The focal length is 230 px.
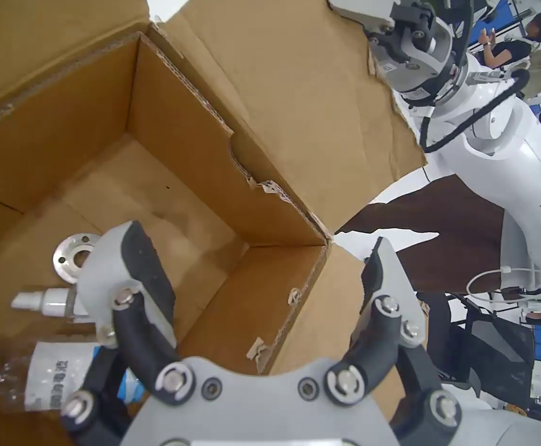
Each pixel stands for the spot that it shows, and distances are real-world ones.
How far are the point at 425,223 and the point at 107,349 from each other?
938 millimetres

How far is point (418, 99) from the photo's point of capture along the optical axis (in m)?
0.242

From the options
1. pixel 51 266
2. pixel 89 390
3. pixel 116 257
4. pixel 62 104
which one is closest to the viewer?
pixel 89 390

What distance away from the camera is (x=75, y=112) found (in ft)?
0.586

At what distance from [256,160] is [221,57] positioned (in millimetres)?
86

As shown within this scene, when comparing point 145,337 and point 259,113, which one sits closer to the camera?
point 145,337

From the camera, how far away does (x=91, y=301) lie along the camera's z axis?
7.8 centimetres

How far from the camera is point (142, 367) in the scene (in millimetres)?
61

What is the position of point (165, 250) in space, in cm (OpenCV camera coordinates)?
(-13.4, 3.5, 28.5)

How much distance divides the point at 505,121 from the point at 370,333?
0.349m

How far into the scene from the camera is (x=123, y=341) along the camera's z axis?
6.5 centimetres

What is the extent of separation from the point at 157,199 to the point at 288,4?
0.794ft

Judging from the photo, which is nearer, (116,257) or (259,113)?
(116,257)

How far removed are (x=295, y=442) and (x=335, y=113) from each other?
221 mm

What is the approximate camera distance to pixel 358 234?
61.62 inches

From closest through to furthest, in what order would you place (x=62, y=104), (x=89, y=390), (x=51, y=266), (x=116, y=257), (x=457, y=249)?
(x=89, y=390)
(x=116, y=257)
(x=62, y=104)
(x=51, y=266)
(x=457, y=249)

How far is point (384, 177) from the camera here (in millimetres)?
231

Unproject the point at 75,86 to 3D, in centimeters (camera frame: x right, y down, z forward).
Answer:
(-14.5, -10.3, 15.7)

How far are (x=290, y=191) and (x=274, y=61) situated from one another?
0.109 meters

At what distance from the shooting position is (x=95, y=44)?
5.74 inches

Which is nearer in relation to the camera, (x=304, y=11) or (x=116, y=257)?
(x=116, y=257)

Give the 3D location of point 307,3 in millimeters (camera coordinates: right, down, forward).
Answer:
(30, -175, 176)

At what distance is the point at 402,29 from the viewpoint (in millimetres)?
179
